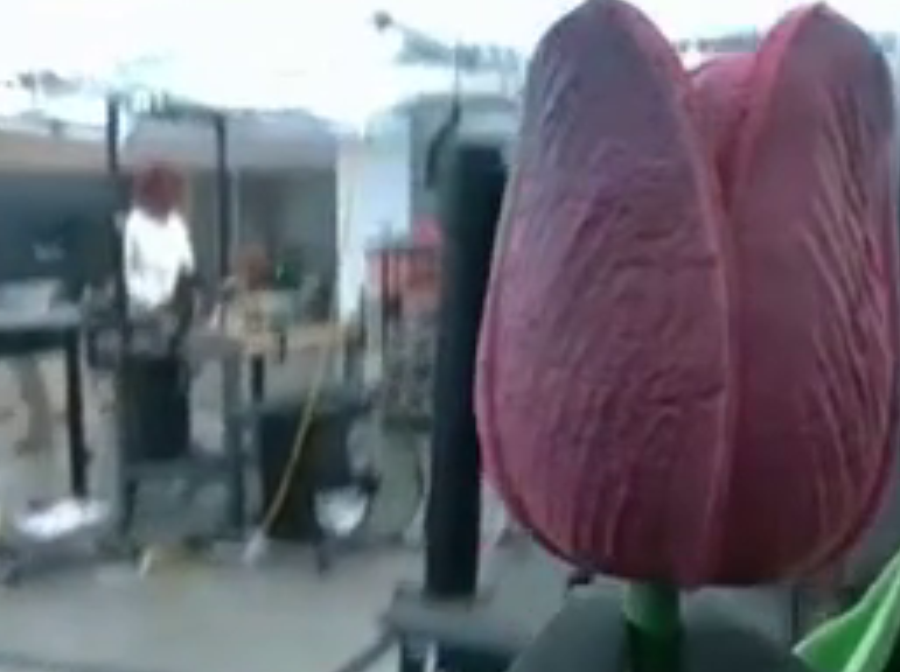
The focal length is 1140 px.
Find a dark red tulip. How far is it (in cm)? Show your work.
Location: (691, 355)
Opposite edges: (680, 586), (706, 65)
Apparent span = sqrt((706 - 680)^2 + (586 - 65)^2) = 522 px
True span ≈ 4.1 cm
Distance from the camera = focal length * true span / apparent span = 1140 * 4.1 / 522 = 9.0 cm
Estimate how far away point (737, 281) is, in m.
0.085
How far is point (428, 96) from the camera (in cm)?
506.7
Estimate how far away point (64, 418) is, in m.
4.523
